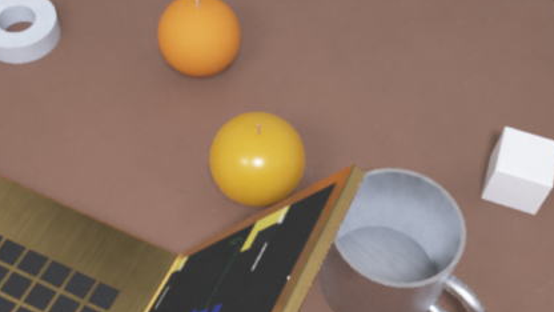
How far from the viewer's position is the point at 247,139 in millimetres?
535

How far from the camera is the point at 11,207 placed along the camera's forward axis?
21.84 inches

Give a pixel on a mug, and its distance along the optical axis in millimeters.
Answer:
(398,247), 559 millimeters

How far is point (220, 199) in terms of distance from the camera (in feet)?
1.904

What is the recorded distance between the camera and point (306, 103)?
637 millimetres

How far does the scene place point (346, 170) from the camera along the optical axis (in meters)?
0.368

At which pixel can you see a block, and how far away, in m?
[521,171], 0.556 m

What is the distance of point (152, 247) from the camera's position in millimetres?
541
